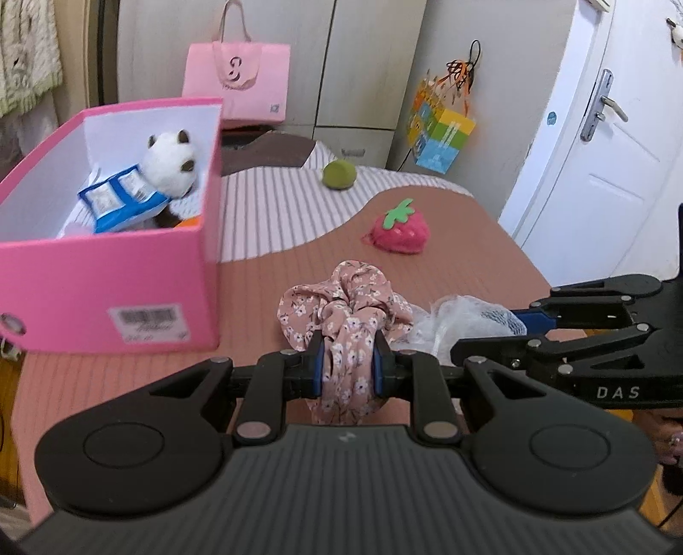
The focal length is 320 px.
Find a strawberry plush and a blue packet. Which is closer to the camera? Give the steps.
Strawberry plush: at (399, 233), depth: about 32.8 cm
Blue packet: at (120, 199), depth: about 24.6 cm
Comparison: 24.6 < 32.8
Closer: blue packet
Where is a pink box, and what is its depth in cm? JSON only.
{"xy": [107, 273], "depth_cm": 13.3}
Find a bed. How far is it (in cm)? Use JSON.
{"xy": [448, 265], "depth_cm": 34.3}
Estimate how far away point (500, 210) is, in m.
0.734
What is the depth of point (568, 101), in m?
0.534
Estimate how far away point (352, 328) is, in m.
0.135
